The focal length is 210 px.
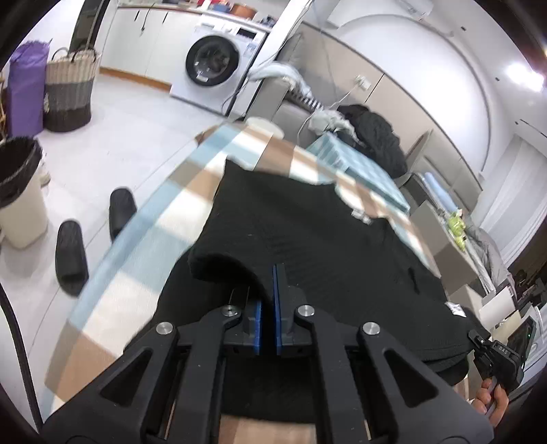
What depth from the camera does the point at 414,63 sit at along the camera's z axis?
5.800ft

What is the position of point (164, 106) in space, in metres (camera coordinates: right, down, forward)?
(-1.003, -1.066, 1.681)

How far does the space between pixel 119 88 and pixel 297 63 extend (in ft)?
6.448

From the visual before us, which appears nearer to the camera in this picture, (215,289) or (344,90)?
(215,289)

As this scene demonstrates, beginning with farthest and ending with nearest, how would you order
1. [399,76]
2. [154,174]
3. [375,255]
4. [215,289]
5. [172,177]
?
[399,76], [154,174], [375,255], [172,177], [215,289]

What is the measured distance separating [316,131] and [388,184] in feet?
2.458

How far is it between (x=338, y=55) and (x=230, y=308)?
2895 millimetres

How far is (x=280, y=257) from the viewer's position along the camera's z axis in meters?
0.218

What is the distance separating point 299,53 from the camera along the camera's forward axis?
1674 millimetres

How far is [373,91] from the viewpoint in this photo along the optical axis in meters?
2.163

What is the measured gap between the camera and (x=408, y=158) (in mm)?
2592

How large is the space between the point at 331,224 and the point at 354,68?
270.1 cm

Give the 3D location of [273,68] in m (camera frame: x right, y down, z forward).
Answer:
(0.054, -1.233, 1.462)

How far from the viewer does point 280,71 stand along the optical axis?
1.478m

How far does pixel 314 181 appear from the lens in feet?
1.561

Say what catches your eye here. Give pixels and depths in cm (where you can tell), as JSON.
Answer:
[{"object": "laundry basket", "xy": [68, 92]}, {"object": "checked brown-and-blue tablecloth", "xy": [144, 239], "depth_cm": 18.4}, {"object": "sofa", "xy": [291, 113], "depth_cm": 168.2}, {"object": "black ribbed knit garment", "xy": [308, 246], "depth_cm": 26.2}, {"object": "washing machine", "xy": [214, 65], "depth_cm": 167.0}]

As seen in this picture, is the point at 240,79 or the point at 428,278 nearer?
the point at 428,278

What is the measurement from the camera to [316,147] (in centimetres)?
166.2
